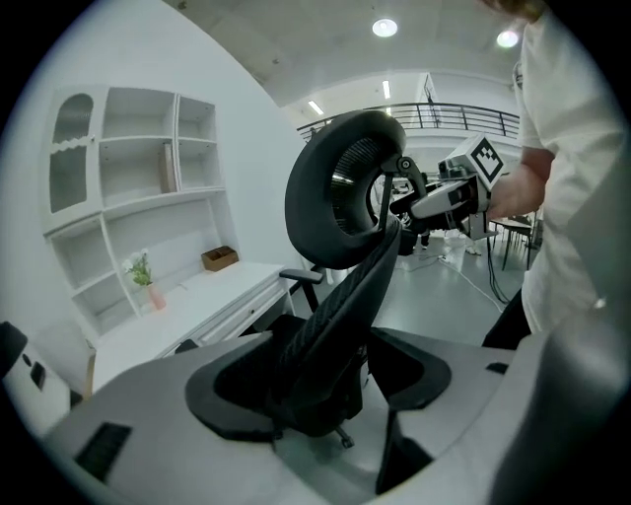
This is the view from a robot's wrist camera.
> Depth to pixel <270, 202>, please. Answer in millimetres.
around 1443 mm
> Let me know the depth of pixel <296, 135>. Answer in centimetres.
around 186.0 cm
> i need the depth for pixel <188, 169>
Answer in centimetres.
around 72.3 cm
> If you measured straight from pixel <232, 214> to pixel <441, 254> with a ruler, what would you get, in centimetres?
around 329.2 cm
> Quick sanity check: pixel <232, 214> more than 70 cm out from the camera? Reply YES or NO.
YES
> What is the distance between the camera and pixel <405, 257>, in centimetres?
around 251.0 cm
